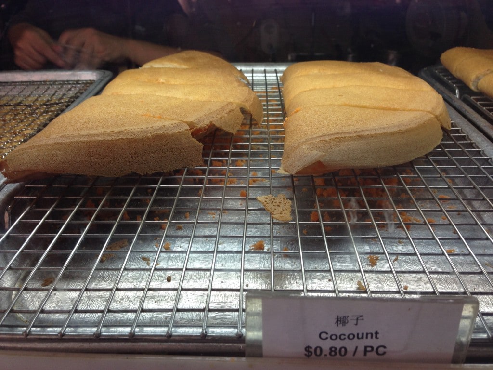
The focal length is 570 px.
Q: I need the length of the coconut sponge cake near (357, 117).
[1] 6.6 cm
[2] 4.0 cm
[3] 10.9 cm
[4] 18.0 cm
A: 3
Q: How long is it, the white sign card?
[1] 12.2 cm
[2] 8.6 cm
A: 2
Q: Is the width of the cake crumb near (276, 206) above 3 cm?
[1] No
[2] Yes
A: 1
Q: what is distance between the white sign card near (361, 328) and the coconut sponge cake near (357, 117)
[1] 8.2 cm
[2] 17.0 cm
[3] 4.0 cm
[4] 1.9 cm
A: 2
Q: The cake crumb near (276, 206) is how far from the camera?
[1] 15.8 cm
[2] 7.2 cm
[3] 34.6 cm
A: 3
